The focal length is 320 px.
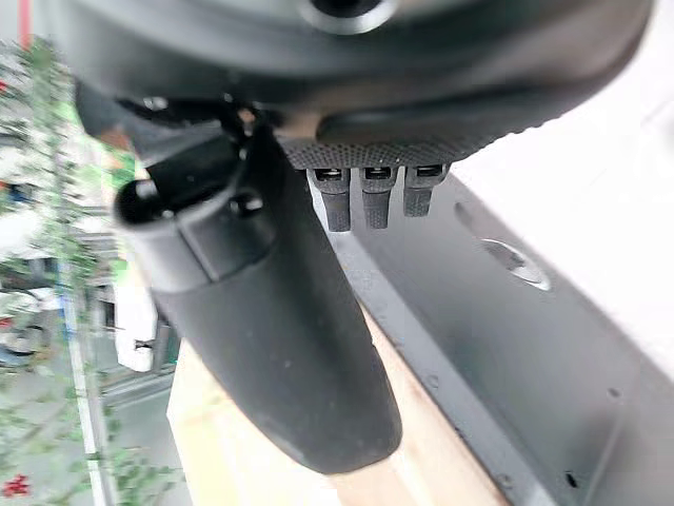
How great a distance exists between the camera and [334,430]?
83 millimetres

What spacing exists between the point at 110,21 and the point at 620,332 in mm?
689

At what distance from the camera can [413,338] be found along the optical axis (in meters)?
0.355

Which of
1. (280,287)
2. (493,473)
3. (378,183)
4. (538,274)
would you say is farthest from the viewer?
(538,274)

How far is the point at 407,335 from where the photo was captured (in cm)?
35.4

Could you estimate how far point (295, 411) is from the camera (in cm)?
7.6

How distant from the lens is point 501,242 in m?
0.618

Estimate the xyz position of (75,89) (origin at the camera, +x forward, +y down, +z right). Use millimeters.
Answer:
(50, -27, -41)

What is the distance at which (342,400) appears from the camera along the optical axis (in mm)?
80

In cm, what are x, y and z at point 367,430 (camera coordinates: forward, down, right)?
(9.0, 4.8, 0.9)

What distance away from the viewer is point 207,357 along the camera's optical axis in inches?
2.60

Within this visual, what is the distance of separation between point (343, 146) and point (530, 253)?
24.95 inches

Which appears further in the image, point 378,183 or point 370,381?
point 378,183

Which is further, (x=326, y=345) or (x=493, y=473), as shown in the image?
(x=493, y=473)

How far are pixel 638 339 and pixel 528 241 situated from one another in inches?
8.74

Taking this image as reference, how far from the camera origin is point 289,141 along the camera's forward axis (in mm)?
65

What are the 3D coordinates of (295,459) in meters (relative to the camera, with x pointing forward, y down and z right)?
(0.089, 0.056, -0.011)

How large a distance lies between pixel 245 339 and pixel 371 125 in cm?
4.7

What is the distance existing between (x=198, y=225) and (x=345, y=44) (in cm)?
3.4

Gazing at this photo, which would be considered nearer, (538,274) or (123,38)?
(123,38)

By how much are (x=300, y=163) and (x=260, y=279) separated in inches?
1.50

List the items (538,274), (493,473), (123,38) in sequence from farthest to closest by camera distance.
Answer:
1. (538,274)
2. (493,473)
3. (123,38)

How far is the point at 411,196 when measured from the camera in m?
0.142
